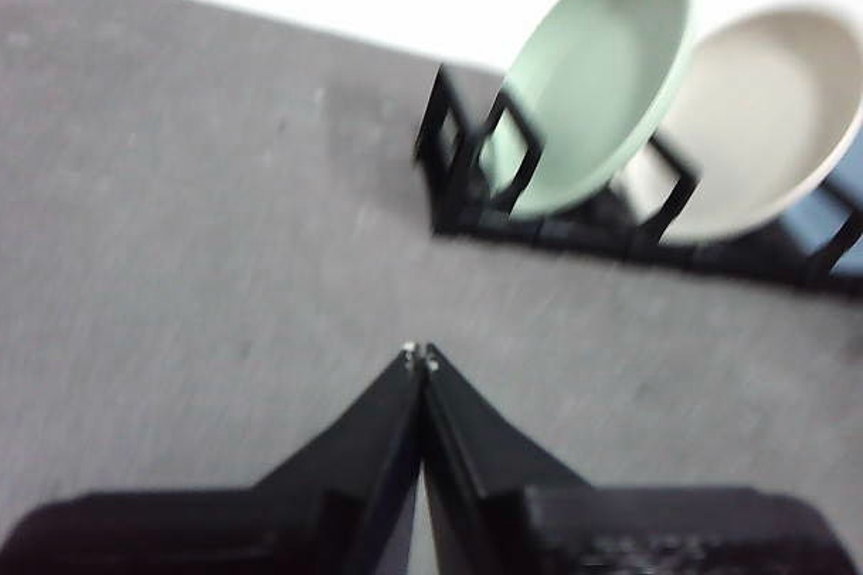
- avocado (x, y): no avocado in view
- green plate visible: yes
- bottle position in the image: not in frame
